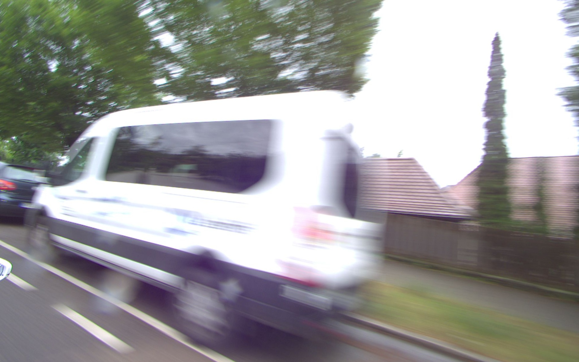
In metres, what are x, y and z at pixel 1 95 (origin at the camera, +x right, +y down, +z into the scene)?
(-8.11, -2.53, 8.35)

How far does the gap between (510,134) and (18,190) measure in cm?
1176

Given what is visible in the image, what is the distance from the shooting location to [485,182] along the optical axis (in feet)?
25.2

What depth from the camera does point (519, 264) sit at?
22.2ft

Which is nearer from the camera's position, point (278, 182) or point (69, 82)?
point (278, 182)

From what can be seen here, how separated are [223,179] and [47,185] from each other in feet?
12.2

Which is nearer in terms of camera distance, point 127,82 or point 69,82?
point 127,82

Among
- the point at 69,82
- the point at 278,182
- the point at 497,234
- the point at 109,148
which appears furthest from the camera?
the point at 69,82

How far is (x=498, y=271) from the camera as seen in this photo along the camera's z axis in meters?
6.96

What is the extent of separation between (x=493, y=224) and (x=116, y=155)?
803 cm

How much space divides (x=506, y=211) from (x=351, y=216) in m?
6.18

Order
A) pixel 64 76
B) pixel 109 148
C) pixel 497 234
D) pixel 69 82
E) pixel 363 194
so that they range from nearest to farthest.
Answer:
pixel 363 194
pixel 109 148
pixel 497 234
pixel 69 82
pixel 64 76

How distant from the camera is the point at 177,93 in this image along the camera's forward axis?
6.05 m

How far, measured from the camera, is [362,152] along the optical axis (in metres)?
3.31

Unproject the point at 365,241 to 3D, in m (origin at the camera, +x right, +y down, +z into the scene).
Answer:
(0.87, 0.59, 3.47)

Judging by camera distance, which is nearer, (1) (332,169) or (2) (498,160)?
(1) (332,169)

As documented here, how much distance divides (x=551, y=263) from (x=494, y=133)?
320 centimetres

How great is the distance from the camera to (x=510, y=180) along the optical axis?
24.4ft

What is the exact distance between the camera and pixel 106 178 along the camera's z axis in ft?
13.5

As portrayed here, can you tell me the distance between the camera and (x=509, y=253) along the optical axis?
6907mm

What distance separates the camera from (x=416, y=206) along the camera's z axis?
8.84 m

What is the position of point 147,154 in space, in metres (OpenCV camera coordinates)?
(-1.81, -0.42, 3.76)

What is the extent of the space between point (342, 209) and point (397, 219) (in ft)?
19.7
